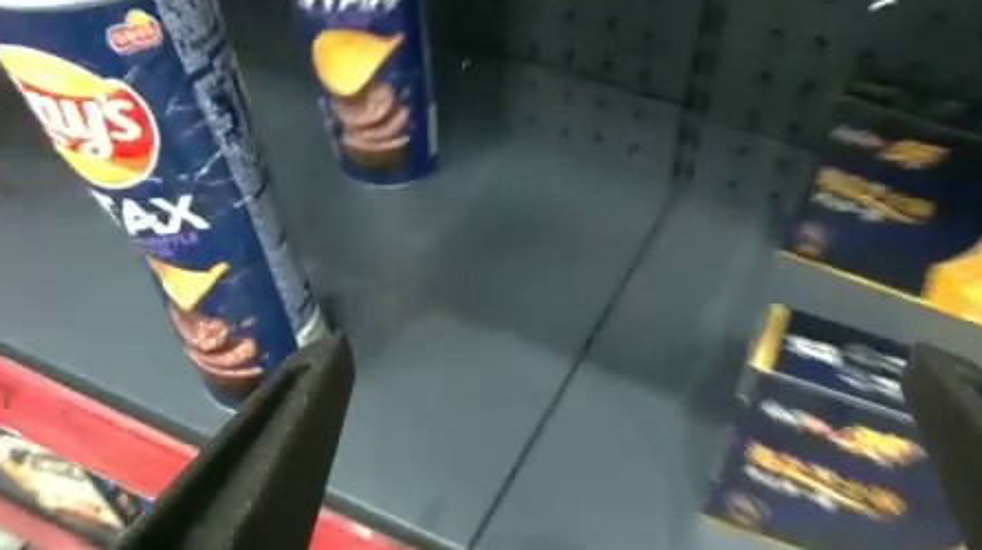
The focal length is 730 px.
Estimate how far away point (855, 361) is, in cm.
26.5
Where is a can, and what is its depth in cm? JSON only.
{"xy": [113, 53], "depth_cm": 21.0}
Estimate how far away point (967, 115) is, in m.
0.389
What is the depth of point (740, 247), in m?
0.464
